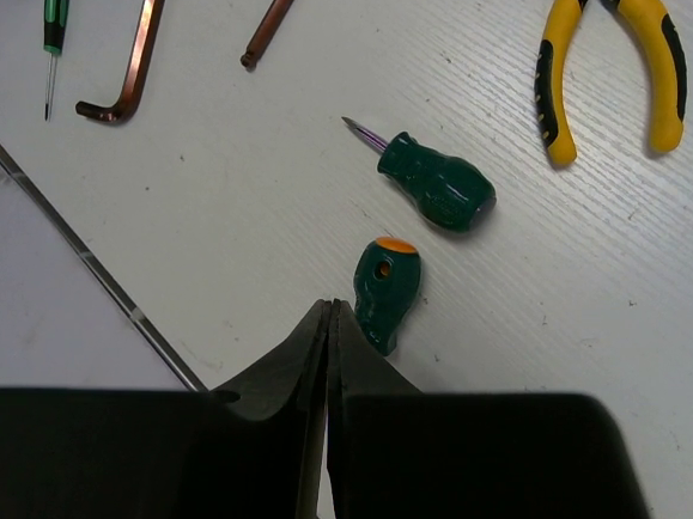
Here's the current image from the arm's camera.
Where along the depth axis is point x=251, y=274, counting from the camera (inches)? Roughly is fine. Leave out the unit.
11
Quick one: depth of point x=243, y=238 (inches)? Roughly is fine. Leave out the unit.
12
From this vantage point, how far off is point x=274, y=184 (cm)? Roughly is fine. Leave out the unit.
28
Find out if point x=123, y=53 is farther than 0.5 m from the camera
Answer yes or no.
no
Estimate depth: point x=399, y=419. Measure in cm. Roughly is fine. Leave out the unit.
3
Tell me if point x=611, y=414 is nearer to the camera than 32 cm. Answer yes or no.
yes
